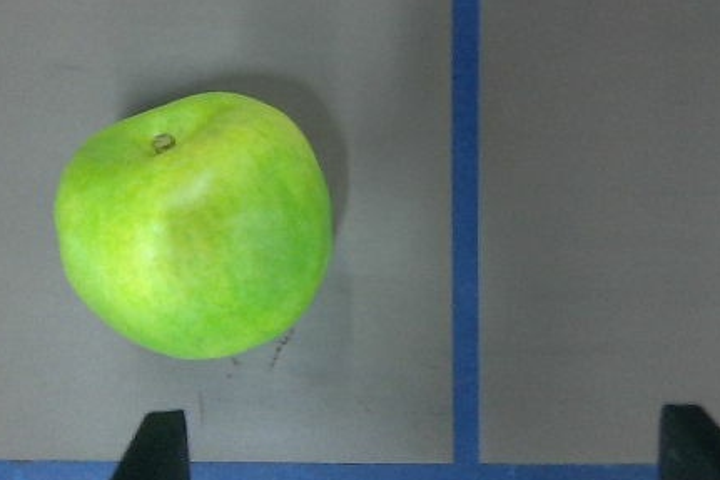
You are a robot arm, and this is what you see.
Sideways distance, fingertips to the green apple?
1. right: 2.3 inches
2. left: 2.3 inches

2

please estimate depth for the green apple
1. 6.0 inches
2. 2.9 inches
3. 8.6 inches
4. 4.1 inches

3

